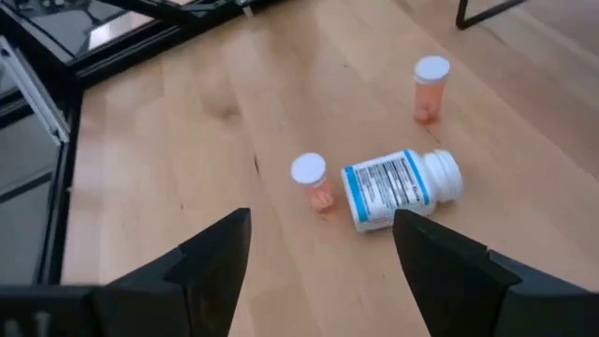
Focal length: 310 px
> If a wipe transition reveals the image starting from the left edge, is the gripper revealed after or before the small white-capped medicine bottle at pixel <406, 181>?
Before
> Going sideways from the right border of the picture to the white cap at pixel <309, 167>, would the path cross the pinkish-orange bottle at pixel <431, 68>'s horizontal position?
Yes
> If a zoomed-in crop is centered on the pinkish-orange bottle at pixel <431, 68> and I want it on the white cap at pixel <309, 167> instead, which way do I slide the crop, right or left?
Left
